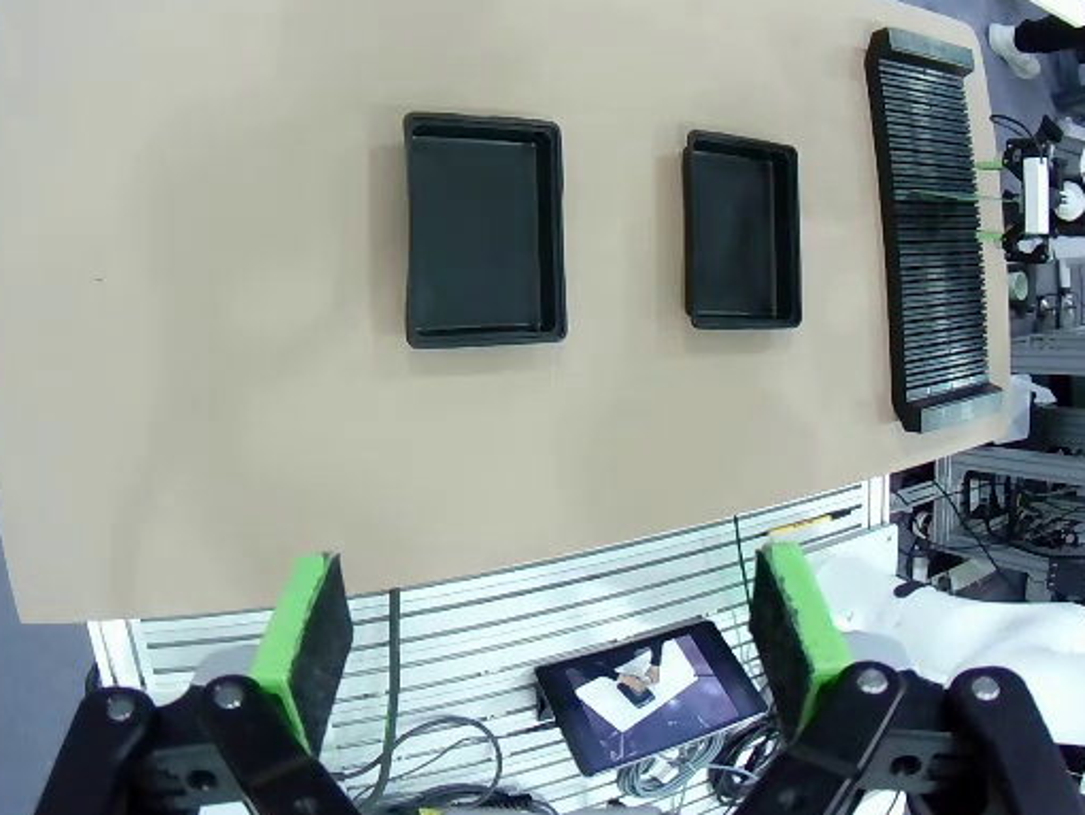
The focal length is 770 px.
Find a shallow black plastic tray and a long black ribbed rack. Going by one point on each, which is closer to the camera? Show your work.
Shallow black plastic tray: pixel (486, 175), depth ≈ 65.3 cm
Long black ribbed rack: pixel (915, 75), depth ≈ 85.0 cm
Depths: 65.3 < 85.0
Answer: shallow black plastic tray
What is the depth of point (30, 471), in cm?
50.3
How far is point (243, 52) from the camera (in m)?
0.565
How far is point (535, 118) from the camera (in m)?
0.671
